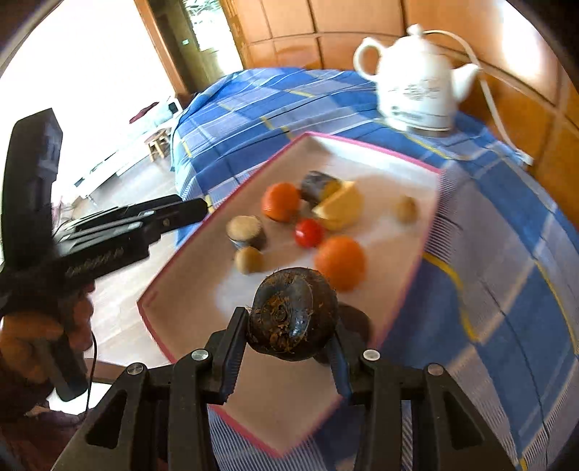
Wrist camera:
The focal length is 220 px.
Depth reading at the pink-rimmed white tray near (188, 249)? No need to be exact.
Answer: Estimated at 211 mm.
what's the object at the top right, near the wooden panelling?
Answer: a white kettle
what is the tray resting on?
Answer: The tray is on the table with the checked cloth.
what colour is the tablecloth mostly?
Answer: mostly blue
Which one is closer up, the white ceramic electric kettle near (419, 86) or pixel (121, 108)?
Answer: The white ceramic electric kettle near (419, 86), I think.
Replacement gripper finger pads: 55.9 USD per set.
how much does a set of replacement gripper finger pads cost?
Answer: A set costs 55.9 USD.
